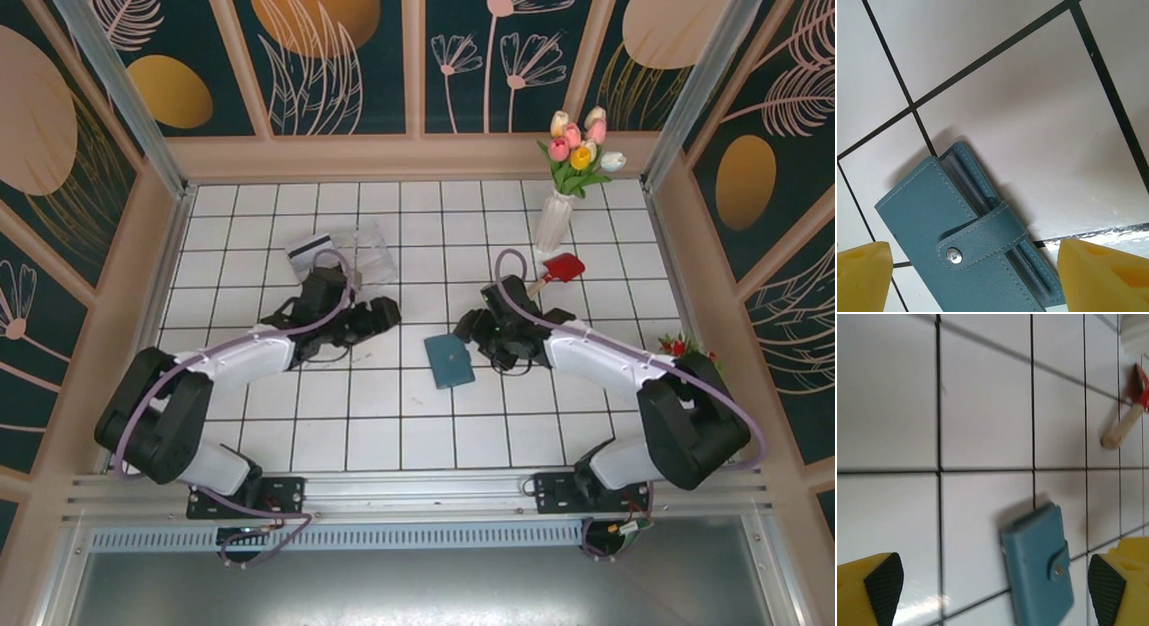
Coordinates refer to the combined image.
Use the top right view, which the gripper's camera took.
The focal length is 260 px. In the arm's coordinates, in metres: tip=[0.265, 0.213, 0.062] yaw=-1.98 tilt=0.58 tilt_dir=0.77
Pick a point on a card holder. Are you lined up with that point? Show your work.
Card holder: pixel (956, 241)
Where the gripper would land: (1024, 201)
Error right in the image ≈ -0.031 m
Error up in the image ≈ -0.021 m
Image right, in the arm's axes = (cos(yaw), sin(yaw)) = (cos(-1.98), sin(-1.98)) = (-0.398, -0.917)
Image up, in the arm's axes = (-sin(yaw), cos(yaw)) = (0.917, -0.398)
Move = error right × image right + error up × image up = -0.031 × (-0.398, -0.917) + (-0.021) × (0.917, -0.398) = (-0.007, 0.037) m
Target = tip + move = (0.265, 0.213) + (-0.007, 0.037) = (0.258, 0.250) m
Distance to move = √((-0.007)² + 0.037²) = 0.038 m
Lined up (within 0.02 m)? 0.038 ≥ 0.02, so no
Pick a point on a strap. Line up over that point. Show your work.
Strap: pixel (985, 229)
Where the gripper would land: (1024, 201)
Error right in the image ≈ -0.015 m
Error up in the image ≈ -0.012 m
Image right, in the arm's axes = (cos(yaw), sin(yaw)) = (cos(-1.98), sin(-1.98)) = (-0.398, -0.917)
Image up, in the arm's axes = (-sin(yaw), cos(yaw)) = (0.917, -0.398)
Move = error right × image right + error up × image up = -0.015 × (-0.398, -0.917) + (-0.012) × (0.917, -0.398) = (-0.005, 0.019) m
Target = tip + move = (0.265, 0.213) + (-0.005, 0.019) = (0.260, 0.232) m
Distance to move = √((-0.005)² + 0.019²) = 0.01965 m
Lined up before moving (within 0.02 m)? 0.01965 < 0.02, so yes
